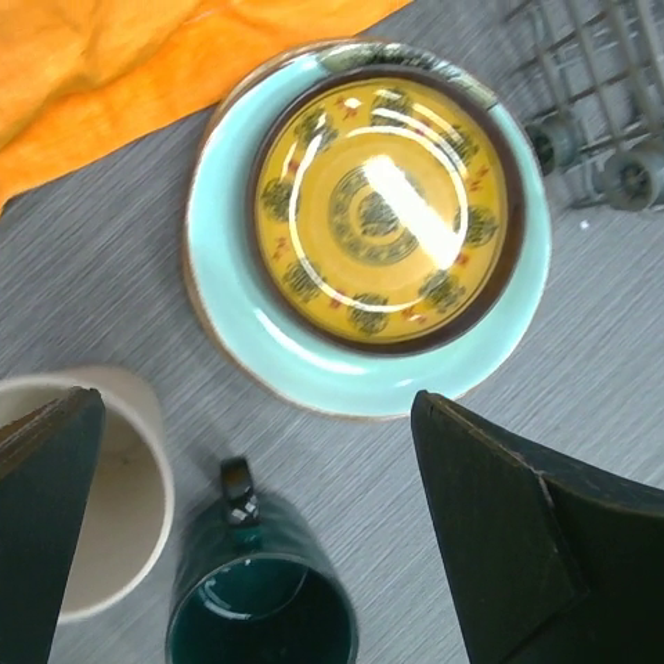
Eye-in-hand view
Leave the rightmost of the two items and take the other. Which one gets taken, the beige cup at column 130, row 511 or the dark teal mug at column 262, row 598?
The beige cup
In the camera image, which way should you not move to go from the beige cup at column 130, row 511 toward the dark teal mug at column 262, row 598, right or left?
Left
